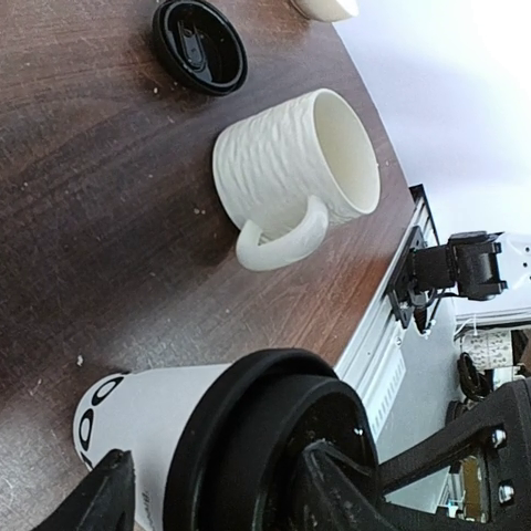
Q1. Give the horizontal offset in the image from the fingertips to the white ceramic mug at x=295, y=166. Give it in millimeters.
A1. The left/right gap between the gripper fingers and the white ceramic mug at x=295, y=166 measures 46 millimeters to the right.

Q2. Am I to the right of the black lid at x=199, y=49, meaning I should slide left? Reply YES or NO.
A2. YES

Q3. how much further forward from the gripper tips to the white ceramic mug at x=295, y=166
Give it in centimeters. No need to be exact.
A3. Looking down the gripper's axis, the fingertips are behind the white ceramic mug at x=295, y=166 by 15 centimeters.

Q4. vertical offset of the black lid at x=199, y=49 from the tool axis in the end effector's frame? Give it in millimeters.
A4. In the gripper frame, the vertical correction needed to align with the black lid at x=199, y=49 is 145 millimeters up.

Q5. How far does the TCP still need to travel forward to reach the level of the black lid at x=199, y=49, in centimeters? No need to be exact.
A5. The gripper's remaining advance to be level with the black lid at x=199, y=49 is 25 centimeters.

